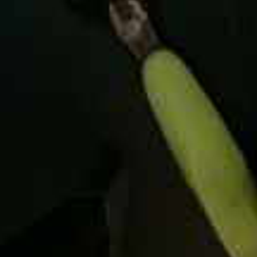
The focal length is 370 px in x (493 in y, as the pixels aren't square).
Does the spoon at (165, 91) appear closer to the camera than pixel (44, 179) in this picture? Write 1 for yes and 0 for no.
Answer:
1
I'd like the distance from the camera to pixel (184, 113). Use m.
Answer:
The depth is 0.114 meters.
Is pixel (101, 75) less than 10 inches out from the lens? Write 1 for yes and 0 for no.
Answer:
1
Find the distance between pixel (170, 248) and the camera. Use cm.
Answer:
15.8 centimeters, roughly.
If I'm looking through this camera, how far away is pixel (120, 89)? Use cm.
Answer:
Its depth is about 12.8 centimeters.
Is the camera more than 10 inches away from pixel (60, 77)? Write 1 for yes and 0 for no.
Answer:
0
